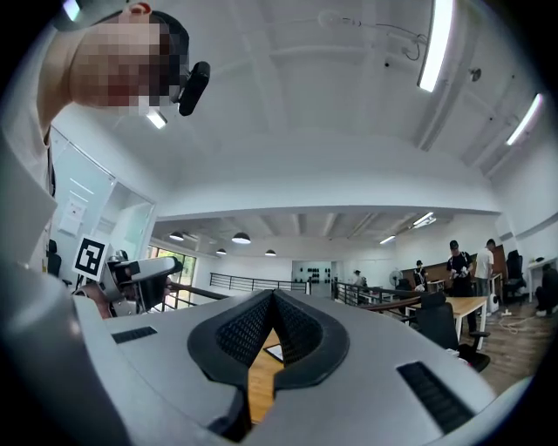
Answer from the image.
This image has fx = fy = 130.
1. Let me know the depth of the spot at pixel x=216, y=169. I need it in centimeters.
232.6
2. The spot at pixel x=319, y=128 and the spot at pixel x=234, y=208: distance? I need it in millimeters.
2095
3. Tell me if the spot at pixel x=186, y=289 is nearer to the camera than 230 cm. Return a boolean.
true
